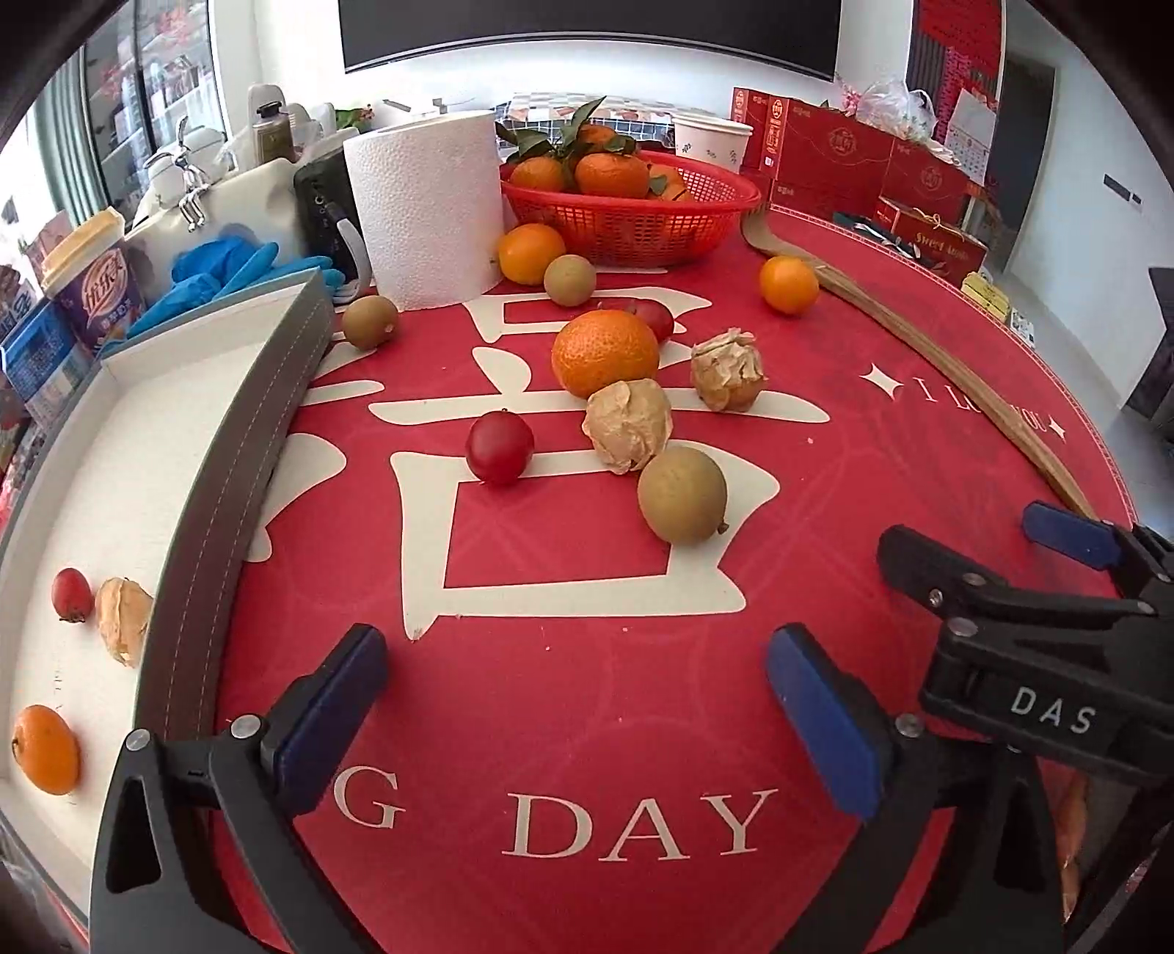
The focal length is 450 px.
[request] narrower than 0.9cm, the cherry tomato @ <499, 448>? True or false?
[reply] false
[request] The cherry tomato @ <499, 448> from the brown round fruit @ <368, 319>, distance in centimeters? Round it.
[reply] 11cm
